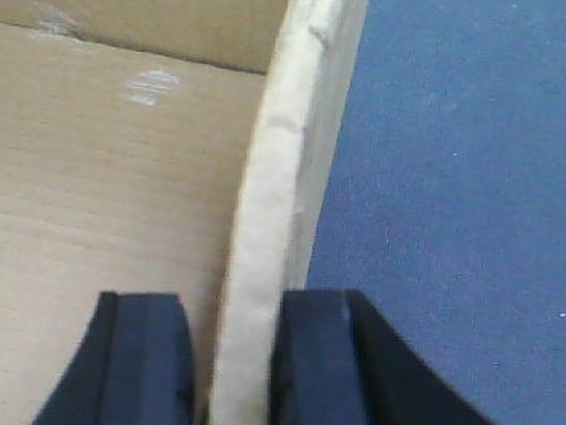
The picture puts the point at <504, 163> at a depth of 58 centimeters.
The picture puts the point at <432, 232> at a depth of 53 centimeters.
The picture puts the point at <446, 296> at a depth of 51 centimeters.
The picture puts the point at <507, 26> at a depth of 64 centimeters.
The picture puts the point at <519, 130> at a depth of 60 centimeters.
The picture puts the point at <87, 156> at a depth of 33 centimeters.
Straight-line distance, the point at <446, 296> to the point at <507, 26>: 26 centimeters.
